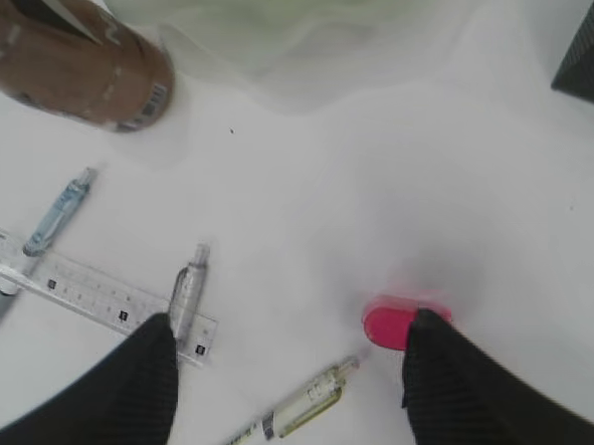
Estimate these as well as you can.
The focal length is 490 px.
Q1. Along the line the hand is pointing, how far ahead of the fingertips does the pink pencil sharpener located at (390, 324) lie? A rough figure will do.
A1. About 8cm.

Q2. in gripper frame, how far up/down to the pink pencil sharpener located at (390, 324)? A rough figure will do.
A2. 6cm down.

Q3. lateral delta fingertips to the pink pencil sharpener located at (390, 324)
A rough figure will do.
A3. 5cm to the right.

